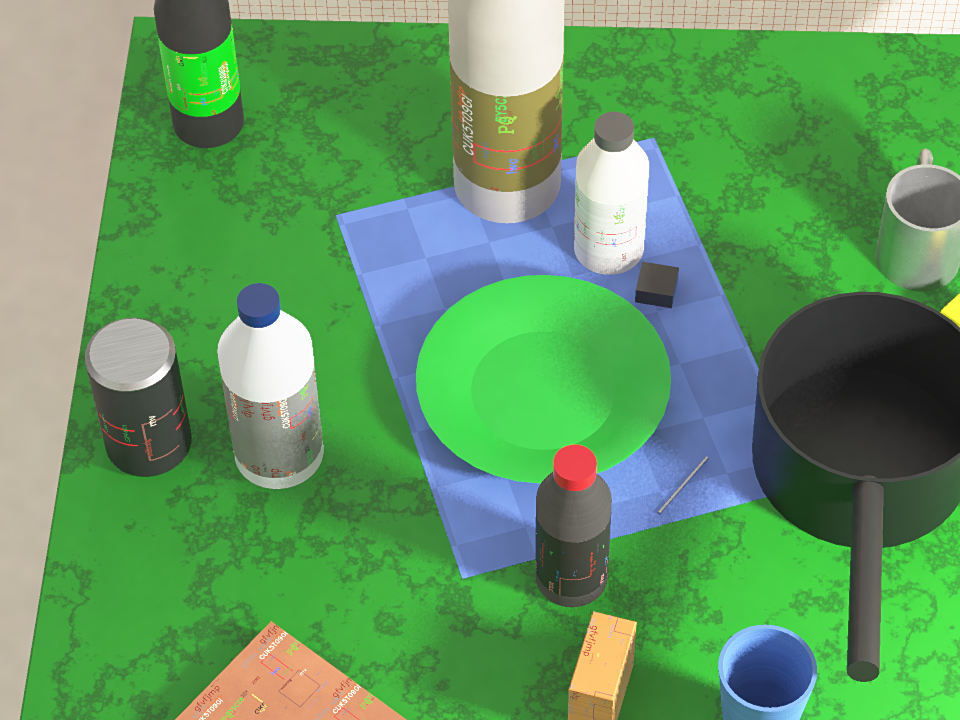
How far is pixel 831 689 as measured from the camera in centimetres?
184.1

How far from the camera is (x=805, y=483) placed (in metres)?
1.87

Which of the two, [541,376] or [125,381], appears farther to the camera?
[541,376]

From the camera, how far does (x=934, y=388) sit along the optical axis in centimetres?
197.5

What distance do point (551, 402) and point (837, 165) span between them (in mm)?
338

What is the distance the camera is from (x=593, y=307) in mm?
2022

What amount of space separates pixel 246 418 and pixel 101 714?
0.775 ft

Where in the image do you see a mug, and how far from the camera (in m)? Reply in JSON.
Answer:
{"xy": [921, 227], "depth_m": 1.987}

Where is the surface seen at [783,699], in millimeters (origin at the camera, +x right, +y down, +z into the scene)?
(213, 239, 1810)

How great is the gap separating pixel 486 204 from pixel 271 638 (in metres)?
0.42

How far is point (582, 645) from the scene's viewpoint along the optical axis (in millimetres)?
1793

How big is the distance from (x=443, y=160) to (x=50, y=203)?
1.09 metres

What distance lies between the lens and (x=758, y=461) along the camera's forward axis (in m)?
1.93

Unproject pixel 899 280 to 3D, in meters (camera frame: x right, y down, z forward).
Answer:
(0.333, -0.063, 2.044)

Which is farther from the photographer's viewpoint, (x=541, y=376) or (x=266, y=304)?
(x=541, y=376)

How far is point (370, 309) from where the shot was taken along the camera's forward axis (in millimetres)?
2043

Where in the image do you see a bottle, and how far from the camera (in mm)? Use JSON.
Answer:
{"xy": [270, 392], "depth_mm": 1843}

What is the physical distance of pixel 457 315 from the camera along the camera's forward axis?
2014 mm

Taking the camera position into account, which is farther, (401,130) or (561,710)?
(401,130)
